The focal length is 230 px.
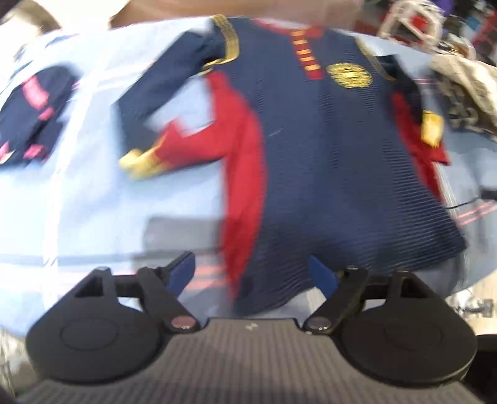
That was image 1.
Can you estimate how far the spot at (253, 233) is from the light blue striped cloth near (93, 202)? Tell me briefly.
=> It's about 0.173 m.
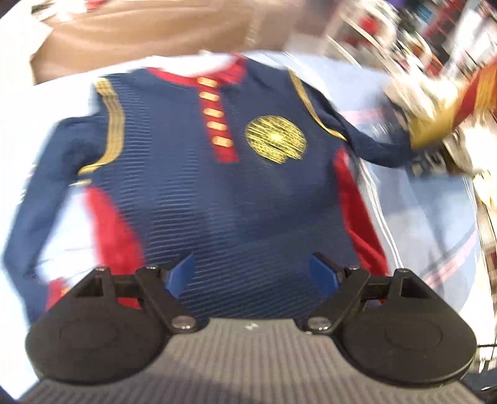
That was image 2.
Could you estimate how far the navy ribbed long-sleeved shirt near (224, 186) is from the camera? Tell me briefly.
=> 0.258 m, roughly.
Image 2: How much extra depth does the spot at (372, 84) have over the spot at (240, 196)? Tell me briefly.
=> The spot at (372, 84) is farther by 0.178 m.
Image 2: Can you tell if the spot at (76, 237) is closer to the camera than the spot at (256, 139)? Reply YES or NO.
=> YES
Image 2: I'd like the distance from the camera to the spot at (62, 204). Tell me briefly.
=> Its depth is about 0.193 m.
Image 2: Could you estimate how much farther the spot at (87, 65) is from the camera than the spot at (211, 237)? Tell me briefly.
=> It's 0.487 m deeper.
